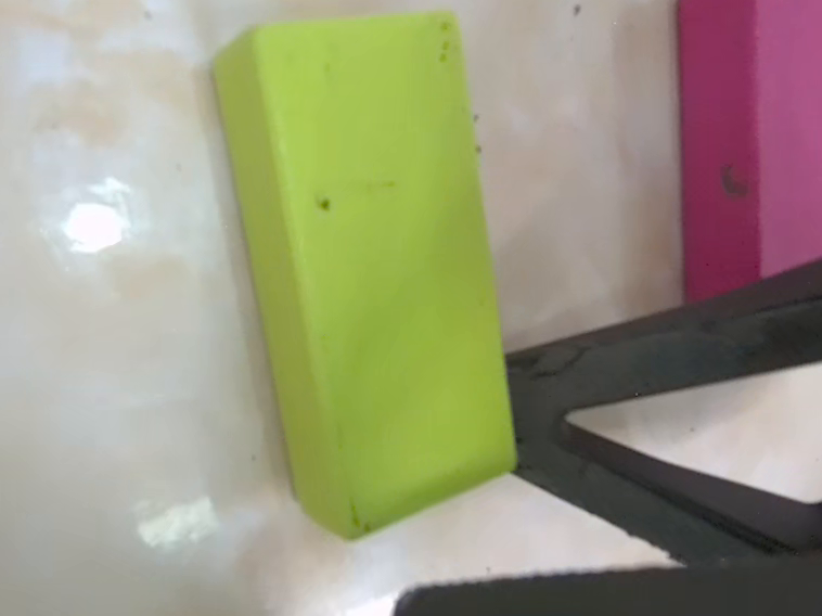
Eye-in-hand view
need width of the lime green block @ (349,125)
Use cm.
3.1 cm
